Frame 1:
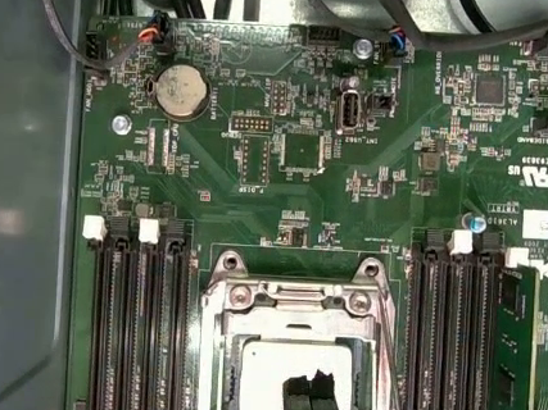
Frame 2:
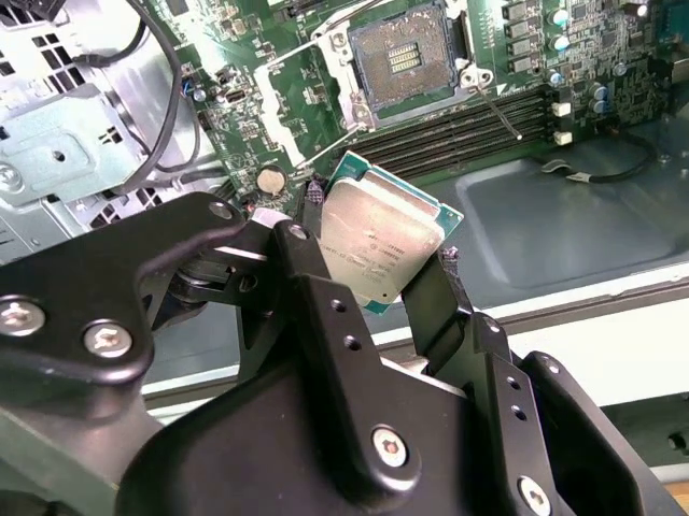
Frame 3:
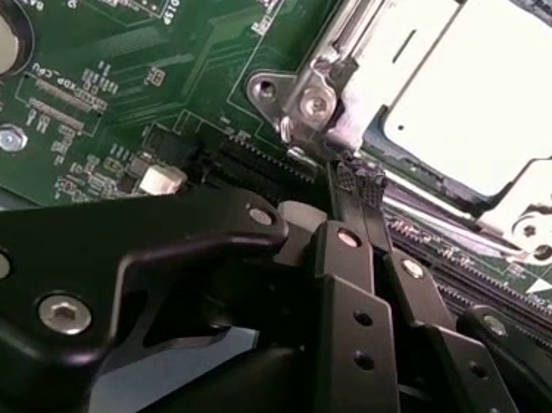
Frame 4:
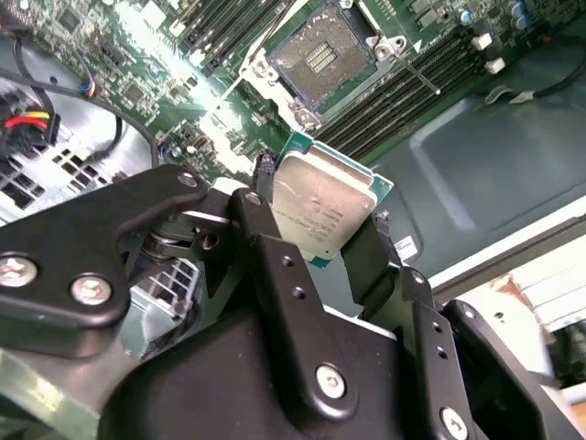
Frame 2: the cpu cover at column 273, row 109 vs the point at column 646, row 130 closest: cpu cover at column 273, row 109
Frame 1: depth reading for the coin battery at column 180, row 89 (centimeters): 19
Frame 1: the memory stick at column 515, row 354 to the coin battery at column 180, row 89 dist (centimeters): 16
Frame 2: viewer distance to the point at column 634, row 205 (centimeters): 23
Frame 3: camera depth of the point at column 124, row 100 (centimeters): 15
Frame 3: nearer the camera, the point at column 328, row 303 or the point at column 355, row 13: point at column 328, row 303
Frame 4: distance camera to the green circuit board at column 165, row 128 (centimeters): 29
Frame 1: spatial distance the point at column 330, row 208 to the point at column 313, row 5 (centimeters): 9
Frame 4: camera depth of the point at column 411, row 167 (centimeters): 26
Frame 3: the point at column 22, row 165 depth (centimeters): 16
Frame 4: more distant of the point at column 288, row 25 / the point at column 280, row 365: point at column 288, row 25
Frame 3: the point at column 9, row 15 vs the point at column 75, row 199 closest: point at column 9, row 15
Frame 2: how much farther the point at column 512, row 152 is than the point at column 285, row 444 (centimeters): 24
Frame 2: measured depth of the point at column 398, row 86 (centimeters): 27
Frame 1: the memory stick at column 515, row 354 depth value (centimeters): 18
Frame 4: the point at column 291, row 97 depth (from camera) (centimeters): 27
